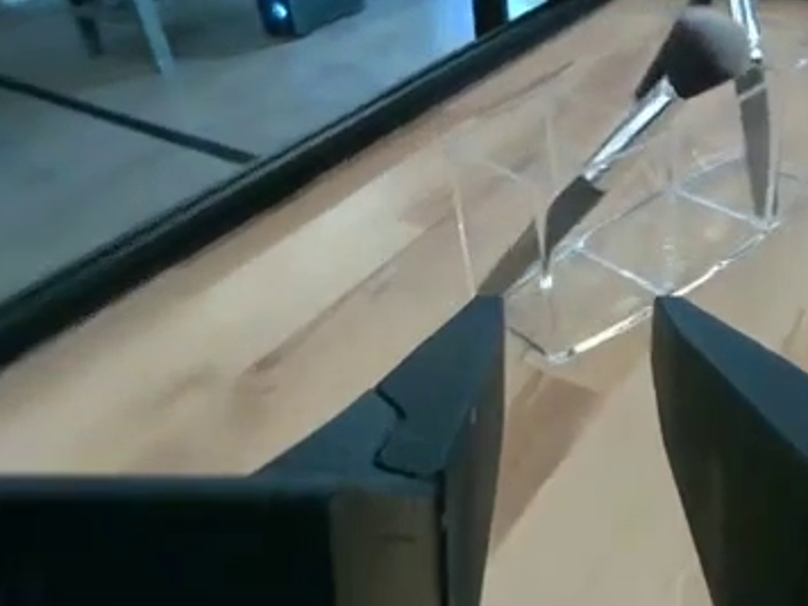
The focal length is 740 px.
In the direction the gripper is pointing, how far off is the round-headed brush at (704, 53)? 16.0 cm
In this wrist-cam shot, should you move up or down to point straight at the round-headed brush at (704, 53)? up
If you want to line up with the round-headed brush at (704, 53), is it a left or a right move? right
